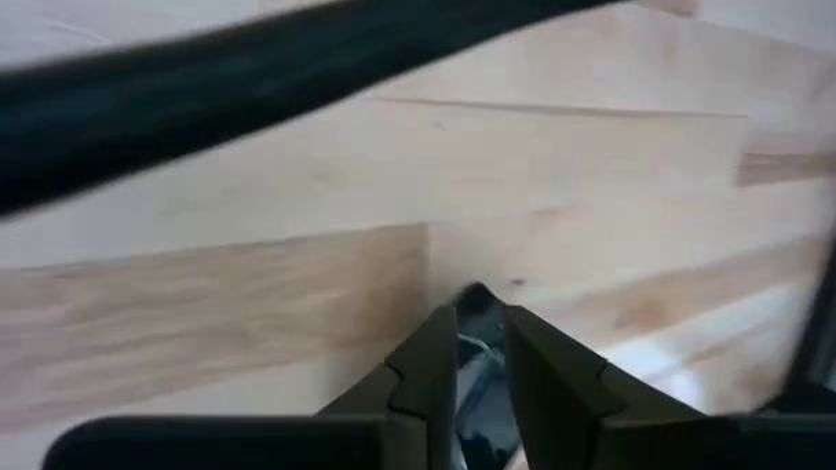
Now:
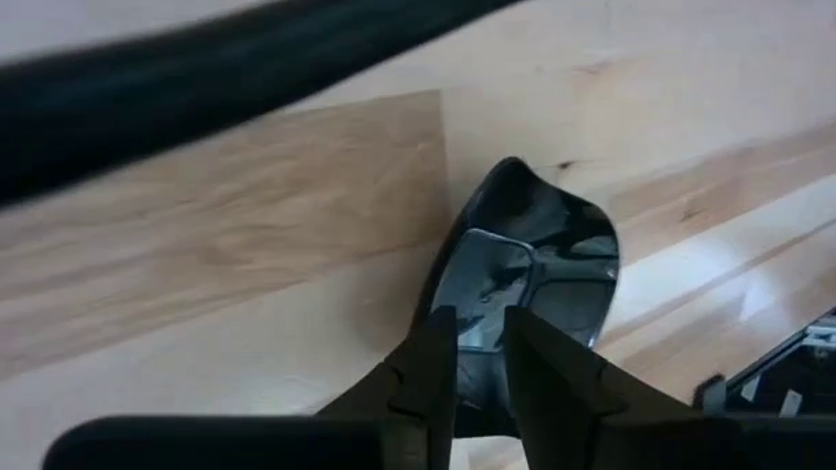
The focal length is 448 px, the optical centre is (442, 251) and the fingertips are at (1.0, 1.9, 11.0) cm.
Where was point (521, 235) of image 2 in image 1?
[479, 333]
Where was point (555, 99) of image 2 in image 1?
[517, 233]
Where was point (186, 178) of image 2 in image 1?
[229, 277]
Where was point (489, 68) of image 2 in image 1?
[467, 208]
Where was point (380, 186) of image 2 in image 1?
[374, 289]
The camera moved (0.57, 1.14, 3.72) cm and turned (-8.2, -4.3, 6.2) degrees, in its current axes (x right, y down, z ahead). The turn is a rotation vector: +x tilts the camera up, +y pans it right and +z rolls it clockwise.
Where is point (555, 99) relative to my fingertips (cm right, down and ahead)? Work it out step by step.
Same point in image 1: (517, 233)
Lens distortion: small
Corrected for the turn = (517, 233) rotated by (8.2, 4.3, -6.2) degrees = (548, 157)
Parallax in y = 157 − 99 = 58 px
Pixels from centre = 157 − 251 = -94 px
Depth = (focal length × move down − pixels from centre × move ahead) ÷ parallax = (448 × 1.14 − (-94) × 3.72) ÷ 58 = (510.72 − (-349.68)) ÷ 58 = 860.4 ÷ 58 = 14.8 cm
Right of the camera = (x − centre x) × depth ÷ focal length = (555 − 442) × 14.8 ÷ 448 = 3.7 cm
Down from the camera = (y − centre y) × depth ÷ focal length = (99 − 251) × 14.8 ÷ 448 = -5.0 cm
From the fingertips = (right, down, depth) − fingertips = (3.7, -5.0, 14.8) − (1.0, 1.9, 11.0) = (2.7, -6.9, 3.8) cm
Between the fingers? no
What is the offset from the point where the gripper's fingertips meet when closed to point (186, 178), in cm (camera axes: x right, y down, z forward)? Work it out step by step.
Same point in image 1: (229, 277)
Lens distortion: small
Corrected for the turn = (229, 277) rotated by (8.2, 4.3, -6.2) degrees = (270, 233)
Parallax in x = 270 − 186 = 84 px
Pixels from centre = 270 − 442 = -172 px
Depth = (focal length × move right − pixels from centre × move ahead) ÷ parallax = (448 × 0.57 − (-172) × 3.72) ÷ 84 = (255.36 − (-639.84)) ÷ 84 = 895.2 ÷ 84 = 10.7 cm
Right of the camera = (x − centre x) × depth ÷ focal length = (186 − 442) × 10.7 ÷ 448 = -6.1 cm
Down from the camera = (y − centre y) × depth ÷ focal length = (178 − 251) × 10.7 ÷ 448 = -1.7 cm
From the fingertips = (right, down, depth) − fingertips = (-6.1, -1.7, 10.7) − (1.0, 1.9, 11.0) = (-7.1, -3.6, -0.3) cm
Between the fingers? no
